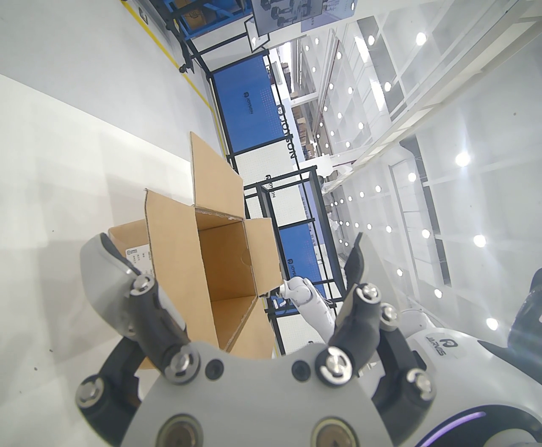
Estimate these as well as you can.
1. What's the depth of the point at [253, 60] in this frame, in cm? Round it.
321
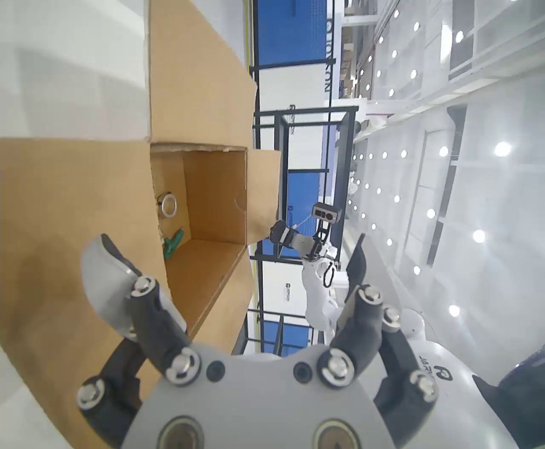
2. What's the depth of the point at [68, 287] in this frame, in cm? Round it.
10
